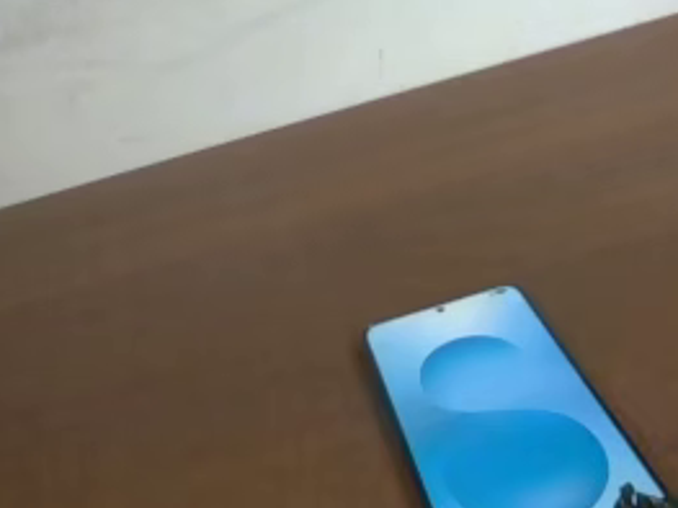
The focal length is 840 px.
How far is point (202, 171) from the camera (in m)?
0.597
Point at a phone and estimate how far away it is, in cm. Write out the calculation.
Pixel: (527, 457)
Edge pixels: (424, 491), (615, 420)
Apparent size = √((615 - 424)² + (491 - 420)²) = 204 px
True size ≈ 7.4 cm
Distance = focal length × true size / apparent size = 840 × 7.4 / 204 = 30.5 cm
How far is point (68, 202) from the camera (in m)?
0.612
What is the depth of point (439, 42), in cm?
60.9
